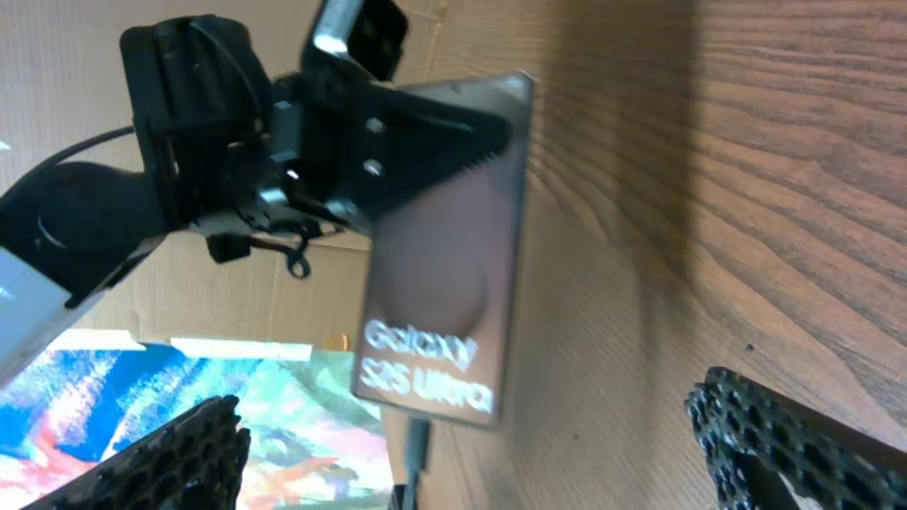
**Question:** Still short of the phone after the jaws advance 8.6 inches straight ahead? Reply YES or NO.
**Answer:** NO

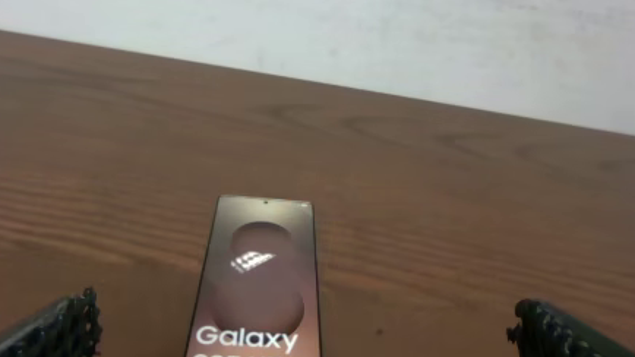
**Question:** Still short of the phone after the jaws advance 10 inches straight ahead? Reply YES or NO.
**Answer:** NO

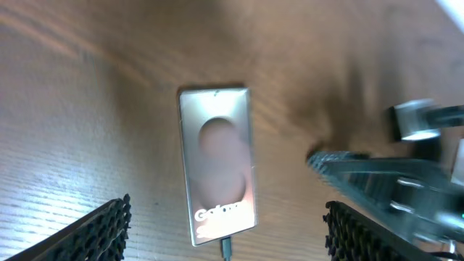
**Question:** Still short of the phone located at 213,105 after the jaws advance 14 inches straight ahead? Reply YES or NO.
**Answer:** NO

